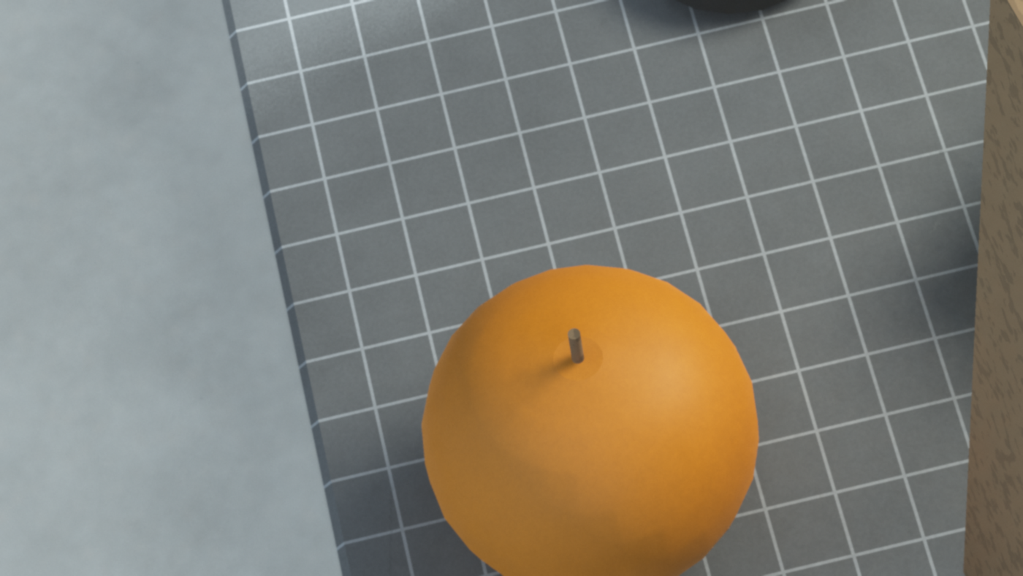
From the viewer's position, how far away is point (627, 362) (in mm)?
674

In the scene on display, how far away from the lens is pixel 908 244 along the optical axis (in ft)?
2.48

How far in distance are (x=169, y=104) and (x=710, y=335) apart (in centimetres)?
104.8

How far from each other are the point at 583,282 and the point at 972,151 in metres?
0.12

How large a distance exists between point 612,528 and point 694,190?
0.12 m

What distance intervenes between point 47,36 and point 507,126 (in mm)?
990

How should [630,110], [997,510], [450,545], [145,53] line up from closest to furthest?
1. [997,510]
2. [450,545]
3. [630,110]
4. [145,53]

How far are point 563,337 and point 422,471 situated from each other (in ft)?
0.24

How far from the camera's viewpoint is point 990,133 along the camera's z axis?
1.831ft

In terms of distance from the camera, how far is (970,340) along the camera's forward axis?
741mm

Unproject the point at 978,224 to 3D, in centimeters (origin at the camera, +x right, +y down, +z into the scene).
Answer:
(10.5, -1.4, 75.6)

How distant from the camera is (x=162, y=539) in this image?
158.6 centimetres

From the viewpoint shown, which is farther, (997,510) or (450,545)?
(450,545)

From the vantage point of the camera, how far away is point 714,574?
720mm

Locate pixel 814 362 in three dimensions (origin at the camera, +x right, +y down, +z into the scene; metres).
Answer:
(0.067, 0.016, 0.743)

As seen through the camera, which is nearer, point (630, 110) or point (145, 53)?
point (630, 110)

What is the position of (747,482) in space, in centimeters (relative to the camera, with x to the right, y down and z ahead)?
(4.9, 4.0, 69.4)

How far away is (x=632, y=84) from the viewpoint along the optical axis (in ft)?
2.57

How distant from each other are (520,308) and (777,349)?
0.270 feet

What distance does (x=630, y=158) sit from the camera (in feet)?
2.54

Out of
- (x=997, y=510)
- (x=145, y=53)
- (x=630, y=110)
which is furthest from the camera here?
(x=145, y=53)

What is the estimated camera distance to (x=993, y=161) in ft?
1.85
